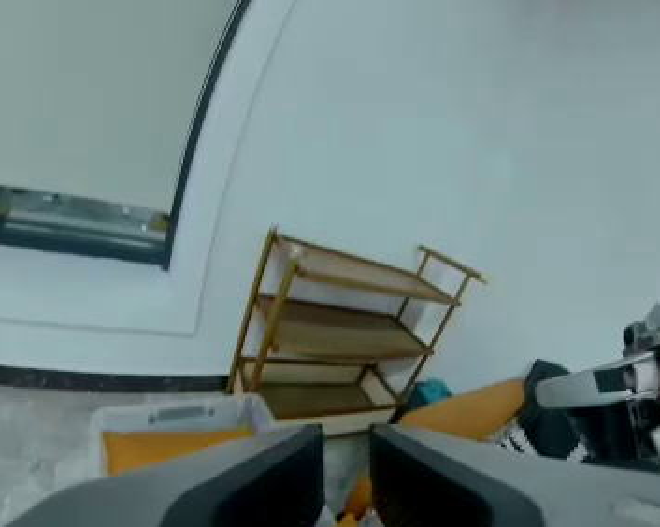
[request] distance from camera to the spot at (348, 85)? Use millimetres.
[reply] 834 mm
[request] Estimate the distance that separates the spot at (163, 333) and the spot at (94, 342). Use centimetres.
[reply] 23.5 cm
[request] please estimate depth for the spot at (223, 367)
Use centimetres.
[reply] 101.7 cm
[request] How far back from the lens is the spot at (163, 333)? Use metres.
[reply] 0.863 m
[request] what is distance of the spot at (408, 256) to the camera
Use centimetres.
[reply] 122.8 cm
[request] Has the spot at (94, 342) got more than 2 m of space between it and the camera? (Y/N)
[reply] N
